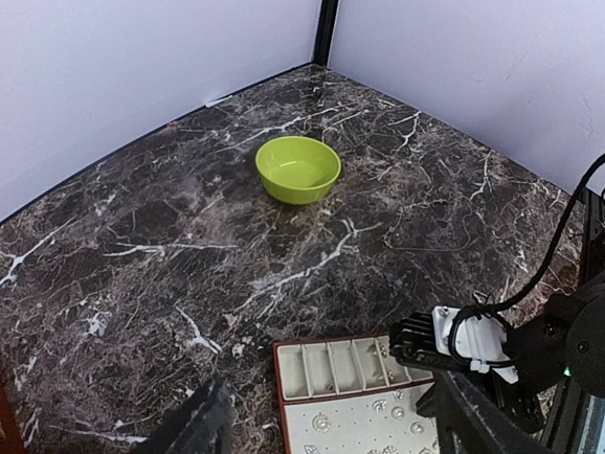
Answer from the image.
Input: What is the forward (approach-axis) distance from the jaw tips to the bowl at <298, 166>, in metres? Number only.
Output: 0.435
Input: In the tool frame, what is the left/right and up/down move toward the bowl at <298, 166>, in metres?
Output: 0.045 to the left, 0.073 down
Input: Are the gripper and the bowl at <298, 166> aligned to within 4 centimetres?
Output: No
